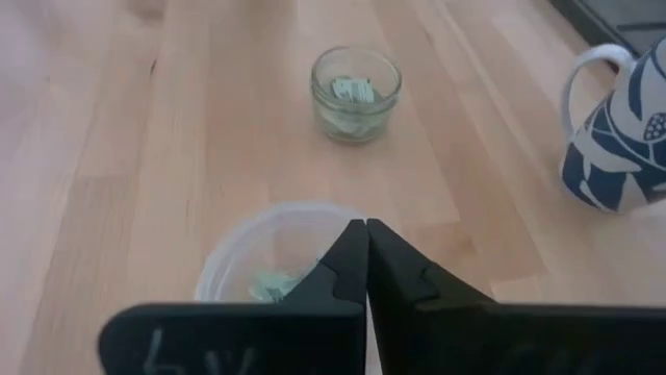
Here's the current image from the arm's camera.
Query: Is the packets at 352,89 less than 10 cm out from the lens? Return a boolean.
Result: false
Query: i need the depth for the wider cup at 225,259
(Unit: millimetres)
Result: 184
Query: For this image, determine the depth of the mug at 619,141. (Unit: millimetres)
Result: 221
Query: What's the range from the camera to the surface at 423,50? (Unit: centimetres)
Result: 36.9
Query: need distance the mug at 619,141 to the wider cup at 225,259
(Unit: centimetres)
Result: 26.0
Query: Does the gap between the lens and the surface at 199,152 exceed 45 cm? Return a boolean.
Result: false
